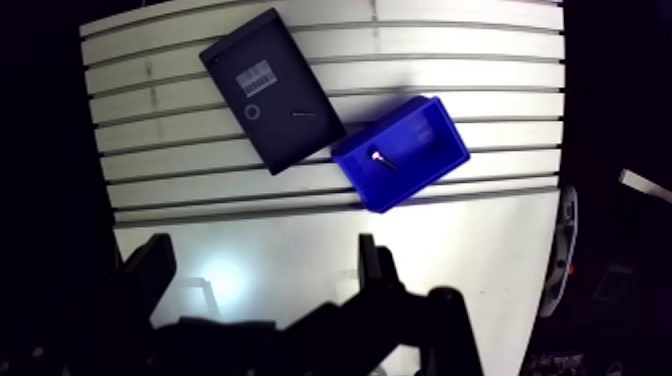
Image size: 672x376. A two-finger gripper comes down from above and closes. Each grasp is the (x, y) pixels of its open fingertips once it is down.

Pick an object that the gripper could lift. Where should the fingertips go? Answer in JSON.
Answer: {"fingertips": [[407, 163], [431, 191]]}

